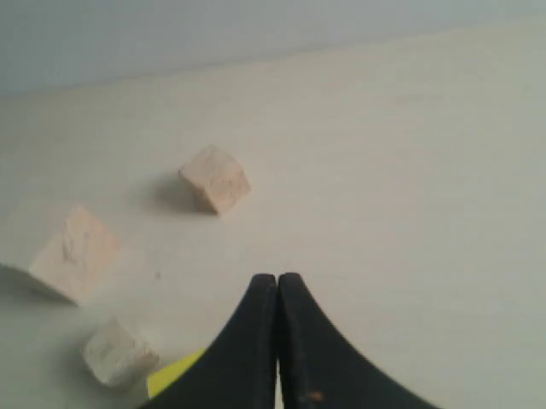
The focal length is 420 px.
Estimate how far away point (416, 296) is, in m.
0.338
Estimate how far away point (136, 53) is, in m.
0.663
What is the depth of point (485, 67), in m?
0.493
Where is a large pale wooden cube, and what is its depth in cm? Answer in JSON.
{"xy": [74, 252], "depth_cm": 40.9}
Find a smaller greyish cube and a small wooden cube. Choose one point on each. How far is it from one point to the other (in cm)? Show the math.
Smaller greyish cube: at (118, 351), depth ≈ 33.8 cm
Small wooden cube: at (215, 177), depth ≈ 42.3 cm
Gap in the image plane ≈ 15.6 cm
Depth gap = 42.3 - 33.8 = 8.5 cm
Distance = sqrt(gap in the image plane^2 + depth gap^2) = sqrt(15.6^2 + 8.5^2) = 17.8 cm
